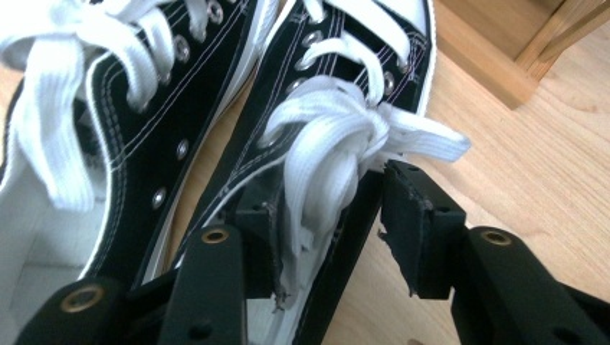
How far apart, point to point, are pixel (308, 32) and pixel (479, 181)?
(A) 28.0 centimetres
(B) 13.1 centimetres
B
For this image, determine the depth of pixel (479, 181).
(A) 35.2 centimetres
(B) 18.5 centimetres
B
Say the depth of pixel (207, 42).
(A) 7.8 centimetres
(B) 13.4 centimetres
B
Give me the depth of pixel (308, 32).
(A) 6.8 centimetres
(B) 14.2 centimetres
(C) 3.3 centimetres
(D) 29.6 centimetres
B
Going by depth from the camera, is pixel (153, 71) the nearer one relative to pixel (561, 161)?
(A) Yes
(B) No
A
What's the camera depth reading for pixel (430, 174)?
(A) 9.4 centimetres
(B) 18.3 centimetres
B
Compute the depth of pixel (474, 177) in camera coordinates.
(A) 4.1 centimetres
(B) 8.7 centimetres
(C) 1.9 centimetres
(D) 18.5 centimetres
D
